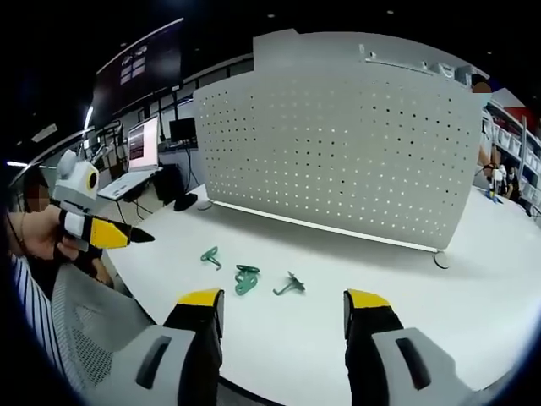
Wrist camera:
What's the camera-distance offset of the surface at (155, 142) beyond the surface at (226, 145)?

149 millimeters

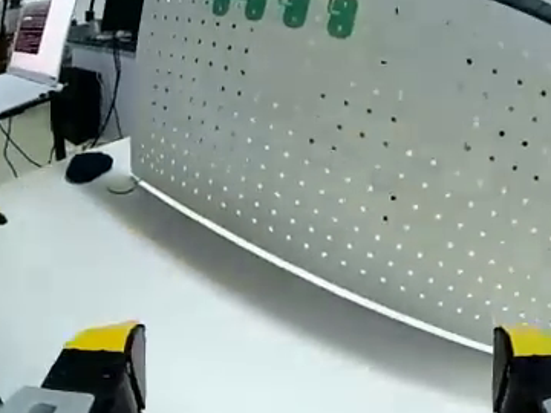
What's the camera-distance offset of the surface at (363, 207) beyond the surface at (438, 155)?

65 millimeters

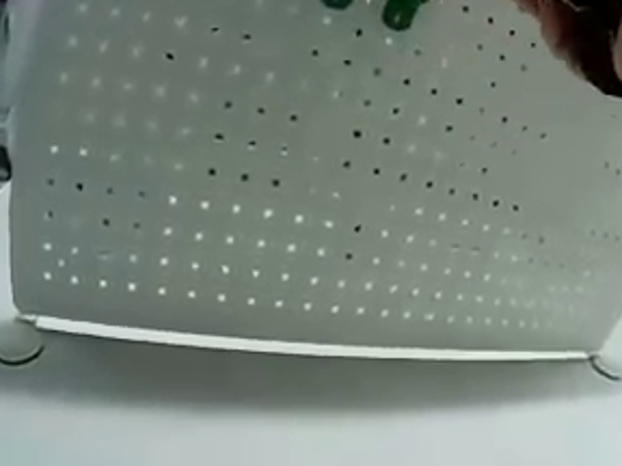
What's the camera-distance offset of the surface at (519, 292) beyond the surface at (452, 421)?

95 millimeters

